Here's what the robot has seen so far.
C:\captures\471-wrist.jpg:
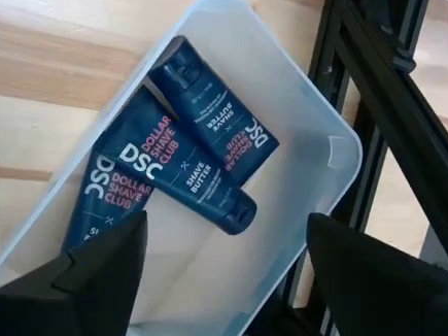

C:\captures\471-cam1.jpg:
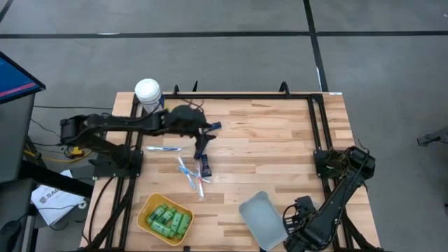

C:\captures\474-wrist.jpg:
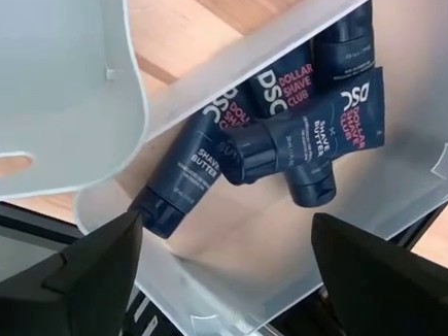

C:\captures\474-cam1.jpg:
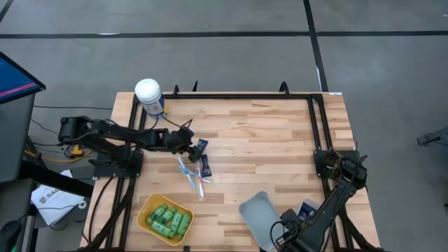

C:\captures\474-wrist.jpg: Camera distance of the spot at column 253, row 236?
Looks like 10 in.
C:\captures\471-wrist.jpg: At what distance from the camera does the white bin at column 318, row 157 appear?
Its depth is about 8 in.
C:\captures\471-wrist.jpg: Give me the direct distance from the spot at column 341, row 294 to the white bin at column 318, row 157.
Close to 5 in.
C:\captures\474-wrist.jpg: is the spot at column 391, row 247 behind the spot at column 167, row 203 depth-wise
No.
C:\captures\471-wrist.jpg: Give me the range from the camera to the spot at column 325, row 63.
Roughly 9 in.
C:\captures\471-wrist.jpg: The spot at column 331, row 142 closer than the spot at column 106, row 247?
No.
